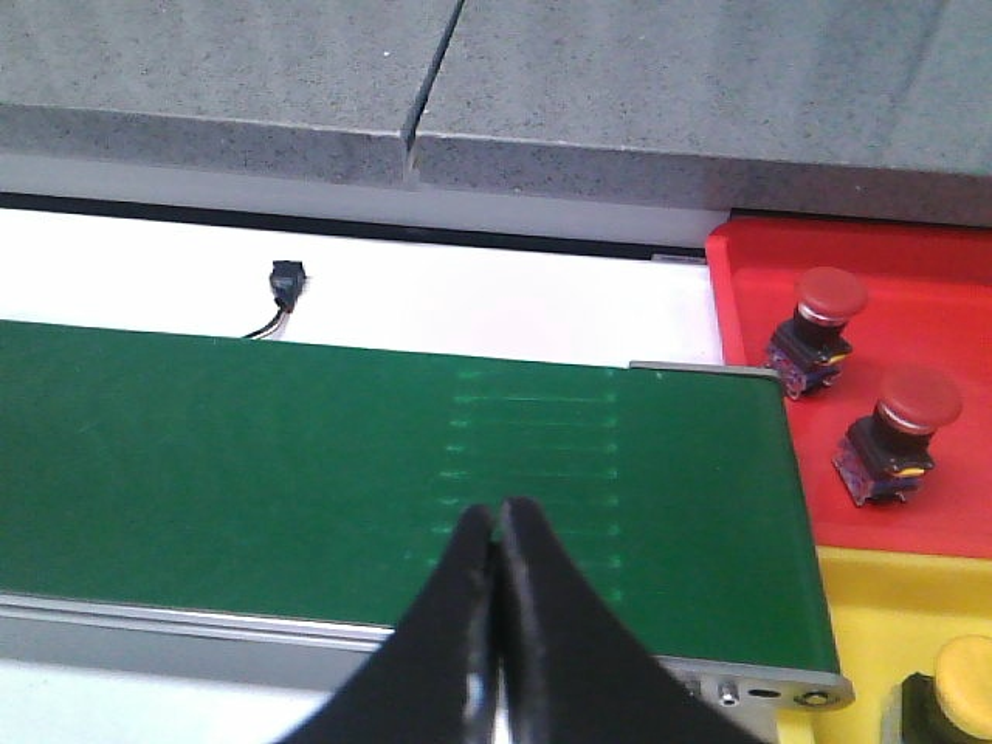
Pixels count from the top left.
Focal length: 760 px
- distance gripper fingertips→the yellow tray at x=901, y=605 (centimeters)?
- 33.4cm
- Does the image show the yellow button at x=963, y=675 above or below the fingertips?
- Below
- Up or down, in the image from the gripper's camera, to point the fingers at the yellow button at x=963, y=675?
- Down
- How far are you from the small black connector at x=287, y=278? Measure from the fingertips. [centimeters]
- 43.7cm
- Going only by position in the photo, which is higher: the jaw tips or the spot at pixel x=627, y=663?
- The jaw tips
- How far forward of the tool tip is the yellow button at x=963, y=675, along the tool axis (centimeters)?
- 12.5cm
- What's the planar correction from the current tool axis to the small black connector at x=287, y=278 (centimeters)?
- Left: 14.5cm, down: 6.3cm
